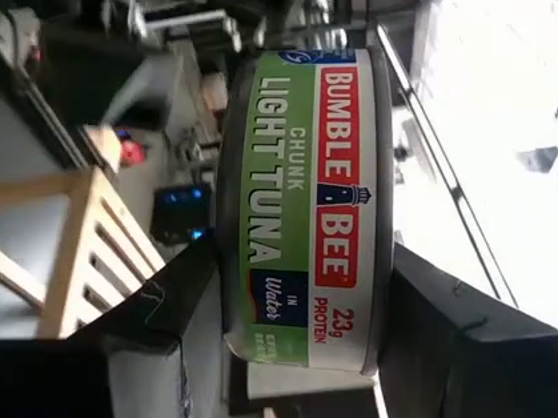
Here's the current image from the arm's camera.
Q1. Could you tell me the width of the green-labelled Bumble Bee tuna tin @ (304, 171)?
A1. around 34 mm

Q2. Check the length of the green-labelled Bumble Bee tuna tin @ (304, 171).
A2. around 70 mm

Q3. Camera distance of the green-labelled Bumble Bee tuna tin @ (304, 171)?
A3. around 84 mm

